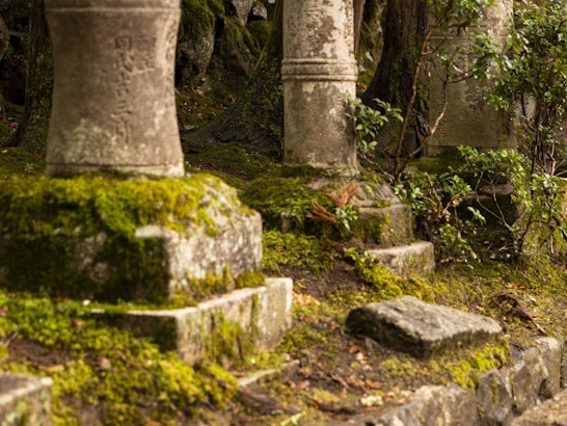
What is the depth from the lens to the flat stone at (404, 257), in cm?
738.3
